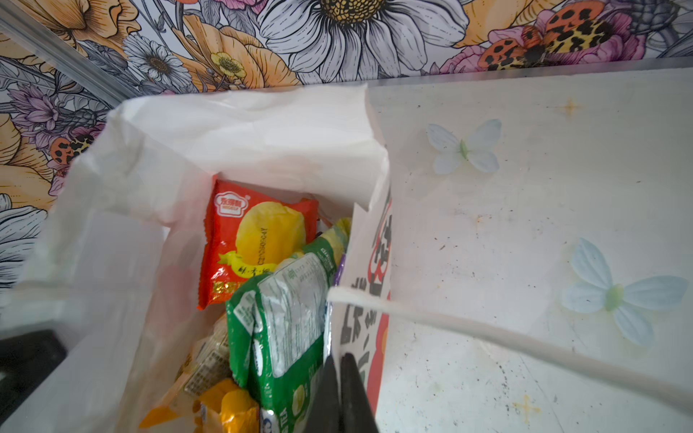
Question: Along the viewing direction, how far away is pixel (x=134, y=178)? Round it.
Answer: 5 inches

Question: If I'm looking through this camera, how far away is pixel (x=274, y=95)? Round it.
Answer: 5 inches

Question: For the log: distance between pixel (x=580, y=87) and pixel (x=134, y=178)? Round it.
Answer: 21 inches

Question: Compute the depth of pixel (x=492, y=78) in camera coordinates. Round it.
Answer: 15 inches

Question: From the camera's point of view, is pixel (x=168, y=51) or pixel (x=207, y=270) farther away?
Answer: pixel (x=168, y=51)

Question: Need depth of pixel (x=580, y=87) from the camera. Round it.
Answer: 13 inches

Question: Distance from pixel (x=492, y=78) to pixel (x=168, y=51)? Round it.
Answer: 24 inches

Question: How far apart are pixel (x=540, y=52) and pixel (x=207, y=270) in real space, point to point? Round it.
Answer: 20 inches

